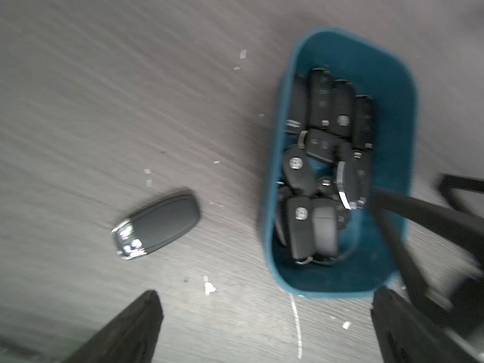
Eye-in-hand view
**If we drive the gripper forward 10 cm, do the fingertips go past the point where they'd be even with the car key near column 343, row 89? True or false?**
False

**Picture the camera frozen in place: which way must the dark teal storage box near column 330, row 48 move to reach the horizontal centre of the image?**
Left

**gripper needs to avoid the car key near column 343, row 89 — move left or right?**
Left

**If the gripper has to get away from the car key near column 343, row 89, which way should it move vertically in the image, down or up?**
Down

